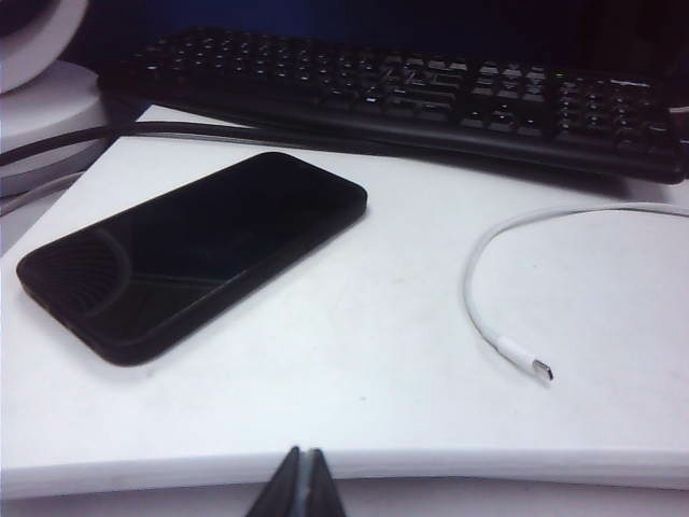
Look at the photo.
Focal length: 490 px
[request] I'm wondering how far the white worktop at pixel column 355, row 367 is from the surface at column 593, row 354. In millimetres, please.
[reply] The Euclidean distance from the surface at column 593, row 354 to the white worktop at pixel column 355, row 367 measures 104 mm.
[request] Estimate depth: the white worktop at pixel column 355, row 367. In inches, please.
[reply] The white worktop at pixel column 355, row 367 lies at roughly 8 in from the camera.
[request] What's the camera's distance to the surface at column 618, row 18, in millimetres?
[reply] Relative to the camera, the surface at column 618, row 18 sits at a depth of 408 mm.
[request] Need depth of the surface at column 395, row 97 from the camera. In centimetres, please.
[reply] The distance from the camera to the surface at column 395, row 97 is 36 cm.
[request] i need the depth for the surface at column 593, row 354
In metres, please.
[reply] Looking through the camera, the surface at column 593, row 354 is about 0.21 m away.
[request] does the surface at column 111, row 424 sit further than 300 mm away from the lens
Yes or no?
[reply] No.
